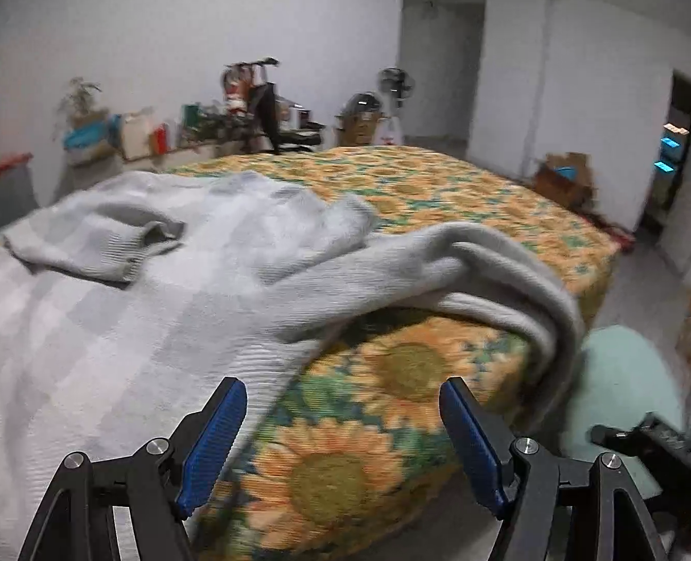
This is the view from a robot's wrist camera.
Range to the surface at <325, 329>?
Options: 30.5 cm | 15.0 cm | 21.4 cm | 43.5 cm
21.4 cm

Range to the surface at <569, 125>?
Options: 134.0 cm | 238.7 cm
238.7 cm

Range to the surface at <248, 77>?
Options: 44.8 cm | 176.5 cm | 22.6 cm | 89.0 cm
176.5 cm

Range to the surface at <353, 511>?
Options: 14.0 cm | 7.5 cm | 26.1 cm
14.0 cm

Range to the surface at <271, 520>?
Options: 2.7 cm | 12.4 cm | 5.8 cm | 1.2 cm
12.4 cm

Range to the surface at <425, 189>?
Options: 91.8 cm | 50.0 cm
50.0 cm

